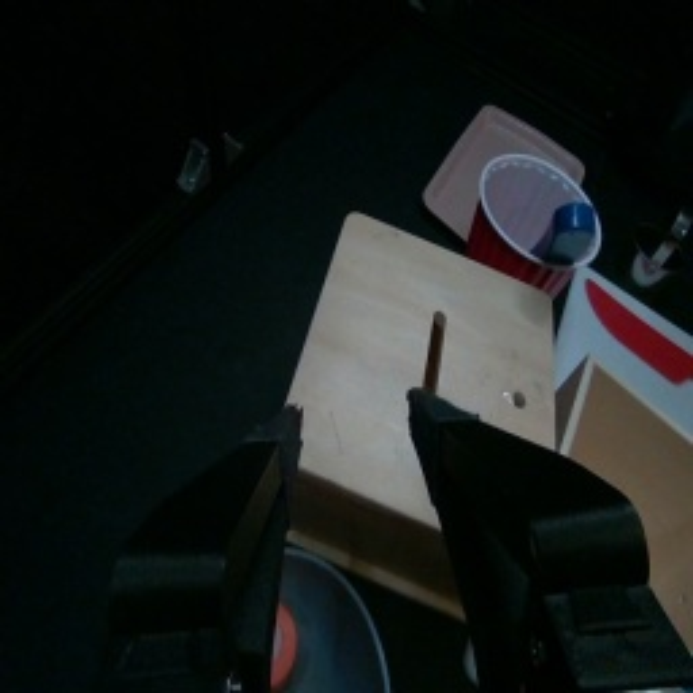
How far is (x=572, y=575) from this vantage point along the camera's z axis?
6.0cm

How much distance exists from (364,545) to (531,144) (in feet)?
1.62

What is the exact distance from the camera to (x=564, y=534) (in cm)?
6.0

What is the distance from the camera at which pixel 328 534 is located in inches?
11.59

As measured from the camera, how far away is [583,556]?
0.06m

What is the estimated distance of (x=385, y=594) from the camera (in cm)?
31.1

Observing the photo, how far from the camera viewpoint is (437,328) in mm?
273

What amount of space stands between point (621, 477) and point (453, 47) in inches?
22.42

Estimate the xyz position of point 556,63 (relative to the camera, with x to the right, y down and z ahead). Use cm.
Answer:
(32.6, -33.7, 65.8)

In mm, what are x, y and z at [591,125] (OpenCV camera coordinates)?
(361, -249, 623)

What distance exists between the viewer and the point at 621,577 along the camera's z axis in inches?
2.38

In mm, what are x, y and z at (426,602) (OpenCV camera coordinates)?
(56, 135, 301)

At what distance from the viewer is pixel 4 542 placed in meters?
0.30

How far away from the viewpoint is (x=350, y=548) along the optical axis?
0.30 m
